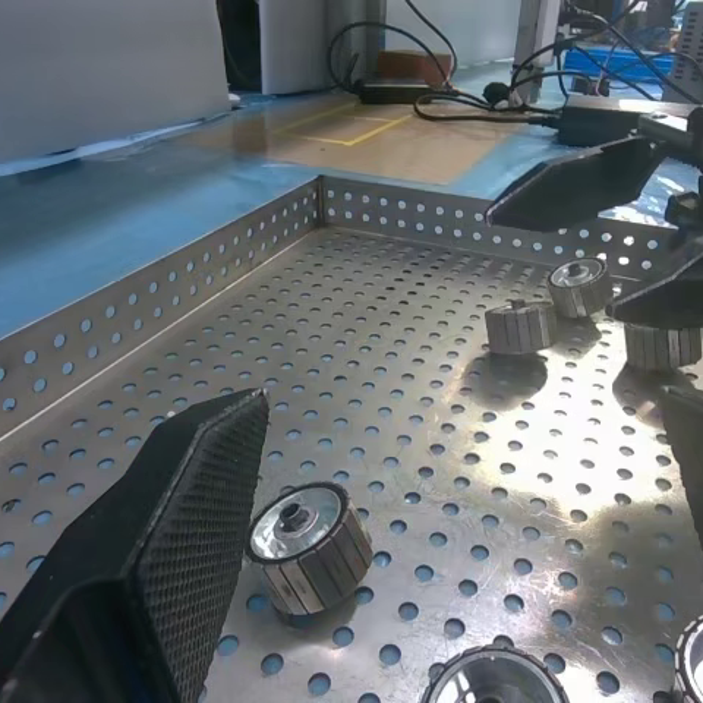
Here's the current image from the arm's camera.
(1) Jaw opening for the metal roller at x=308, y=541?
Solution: 0.032 m.
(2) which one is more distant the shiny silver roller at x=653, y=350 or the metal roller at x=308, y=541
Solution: The shiny silver roller.
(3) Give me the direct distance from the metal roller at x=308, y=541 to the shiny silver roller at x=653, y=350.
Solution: 0.200 m.
